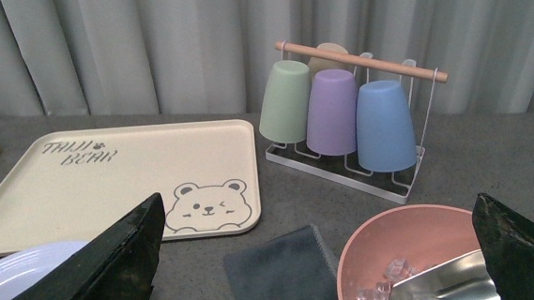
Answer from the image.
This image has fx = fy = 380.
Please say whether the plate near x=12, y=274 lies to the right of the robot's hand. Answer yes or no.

no

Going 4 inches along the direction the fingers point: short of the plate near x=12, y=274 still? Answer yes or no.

yes

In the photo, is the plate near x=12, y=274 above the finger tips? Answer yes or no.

No.

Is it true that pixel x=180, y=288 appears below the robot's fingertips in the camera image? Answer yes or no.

Yes.

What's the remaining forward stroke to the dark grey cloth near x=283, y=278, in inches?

In the gripper's forward direction, the gap from the tips to the dark grey cloth near x=283, y=278 measures 7.6 inches.

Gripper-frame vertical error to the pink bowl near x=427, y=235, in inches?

In the gripper's frame, the vertical correction needed to align with the pink bowl near x=427, y=235 is 9.1 inches down.

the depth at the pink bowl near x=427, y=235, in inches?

Relative to the camera, the pink bowl sits at a depth of 15.4 inches.

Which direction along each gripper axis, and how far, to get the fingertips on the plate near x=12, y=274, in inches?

The TCP reaches the plate near x=12, y=274 after a tool-frame translation of 11.8 inches left, 10.9 inches down and 7.3 inches forward.

